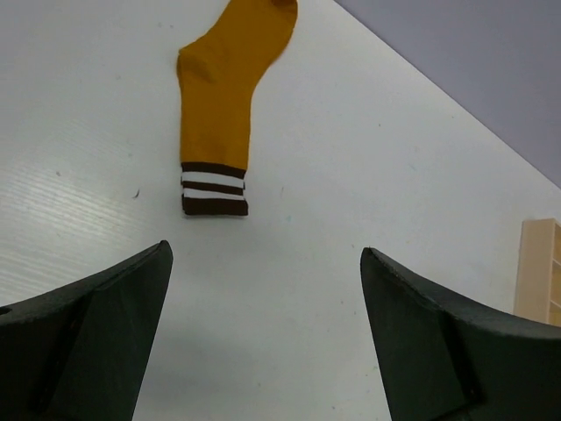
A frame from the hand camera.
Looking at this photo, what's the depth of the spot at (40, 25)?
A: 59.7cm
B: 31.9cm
B
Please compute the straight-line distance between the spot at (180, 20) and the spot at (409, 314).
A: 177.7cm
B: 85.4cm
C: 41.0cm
C
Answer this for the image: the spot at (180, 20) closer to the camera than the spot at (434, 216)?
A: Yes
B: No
A
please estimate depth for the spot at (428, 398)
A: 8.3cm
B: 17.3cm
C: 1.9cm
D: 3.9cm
A
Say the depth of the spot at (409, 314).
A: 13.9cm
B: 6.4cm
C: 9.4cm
C
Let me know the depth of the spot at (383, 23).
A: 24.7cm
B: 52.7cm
B
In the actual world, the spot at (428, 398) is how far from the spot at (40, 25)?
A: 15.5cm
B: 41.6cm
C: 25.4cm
B
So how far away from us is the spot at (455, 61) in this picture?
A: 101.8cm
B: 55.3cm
B
